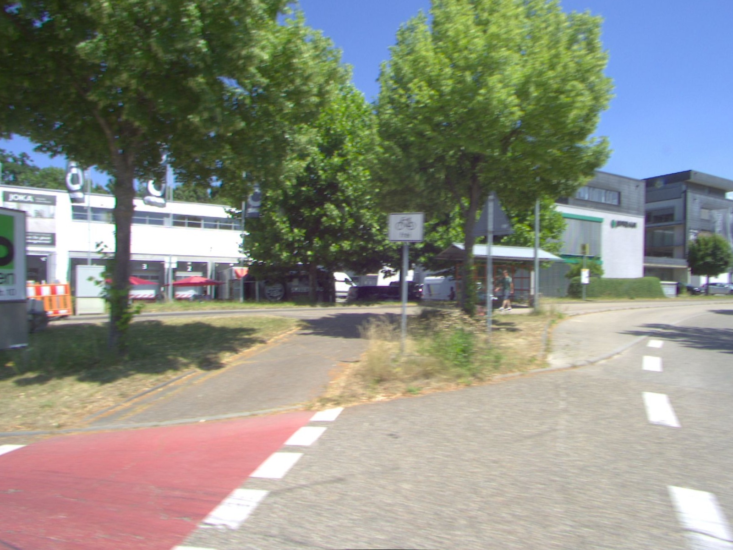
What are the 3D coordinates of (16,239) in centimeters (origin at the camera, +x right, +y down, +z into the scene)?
(-559, -55, 737)

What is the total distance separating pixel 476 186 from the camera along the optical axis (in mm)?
10964

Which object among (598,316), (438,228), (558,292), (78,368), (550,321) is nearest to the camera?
(78,368)

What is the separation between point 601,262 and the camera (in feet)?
119

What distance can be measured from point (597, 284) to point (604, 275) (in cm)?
100

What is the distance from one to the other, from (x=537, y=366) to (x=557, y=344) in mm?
3098

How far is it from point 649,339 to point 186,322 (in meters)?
12.7

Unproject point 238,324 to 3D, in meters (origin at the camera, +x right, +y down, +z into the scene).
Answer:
(-3.58, 1.35, 12.75)

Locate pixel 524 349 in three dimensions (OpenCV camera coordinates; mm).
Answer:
(3046, 1370, 8541)

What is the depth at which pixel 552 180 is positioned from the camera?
11170 mm

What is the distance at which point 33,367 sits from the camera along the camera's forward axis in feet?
23.4

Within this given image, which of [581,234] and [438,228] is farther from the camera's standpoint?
[581,234]

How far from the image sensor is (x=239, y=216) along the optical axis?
72.4 ft

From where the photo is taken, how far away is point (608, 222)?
36.9m

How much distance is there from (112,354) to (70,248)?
38008mm

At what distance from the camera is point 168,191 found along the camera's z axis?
60.8ft

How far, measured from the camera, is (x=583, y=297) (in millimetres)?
29191

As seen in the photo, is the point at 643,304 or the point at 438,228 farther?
the point at 643,304

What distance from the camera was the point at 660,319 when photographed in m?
17.7

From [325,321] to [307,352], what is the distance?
201 inches

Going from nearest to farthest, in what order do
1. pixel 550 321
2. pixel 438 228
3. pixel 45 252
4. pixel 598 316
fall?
pixel 550 321
pixel 598 316
pixel 438 228
pixel 45 252

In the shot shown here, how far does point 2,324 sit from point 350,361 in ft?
17.9

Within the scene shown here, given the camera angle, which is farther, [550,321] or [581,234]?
[581,234]
